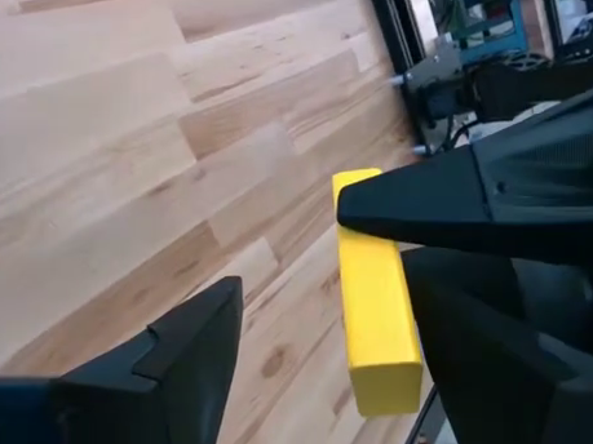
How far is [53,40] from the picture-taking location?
27.9 centimetres

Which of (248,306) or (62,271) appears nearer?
(62,271)

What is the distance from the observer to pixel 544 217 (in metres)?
0.090

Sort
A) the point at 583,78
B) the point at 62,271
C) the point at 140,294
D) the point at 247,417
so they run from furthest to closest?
the point at 583,78 > the point at 247,417 > the point at 140,294 > the point at 62,271

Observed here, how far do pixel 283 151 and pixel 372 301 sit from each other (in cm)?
35.0

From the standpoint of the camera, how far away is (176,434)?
0.063 meters

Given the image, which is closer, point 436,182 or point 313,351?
point 436,182

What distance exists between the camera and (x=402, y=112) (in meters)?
0.616

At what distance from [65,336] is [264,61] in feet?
0.993

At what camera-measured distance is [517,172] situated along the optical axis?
103mm

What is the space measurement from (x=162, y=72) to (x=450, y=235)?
11.89 inches

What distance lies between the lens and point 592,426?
0.171ft

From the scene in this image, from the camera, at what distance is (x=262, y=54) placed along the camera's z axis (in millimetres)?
419

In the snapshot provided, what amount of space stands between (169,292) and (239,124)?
165 millimetres

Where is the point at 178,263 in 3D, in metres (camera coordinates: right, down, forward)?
(-0.094, 0.034, 0.334)

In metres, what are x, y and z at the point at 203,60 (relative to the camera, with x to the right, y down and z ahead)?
(-0.081, -0.141, 0.366)

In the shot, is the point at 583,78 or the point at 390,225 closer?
the point at 390,225

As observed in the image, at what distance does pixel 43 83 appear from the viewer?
27.3 cm

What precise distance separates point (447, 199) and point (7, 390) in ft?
0.305

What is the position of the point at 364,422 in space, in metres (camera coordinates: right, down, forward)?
(0.081, 0.239, 0.493)

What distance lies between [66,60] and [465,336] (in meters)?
0.308

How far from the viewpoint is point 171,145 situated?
0.338 metres

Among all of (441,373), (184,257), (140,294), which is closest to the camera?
(441,373)
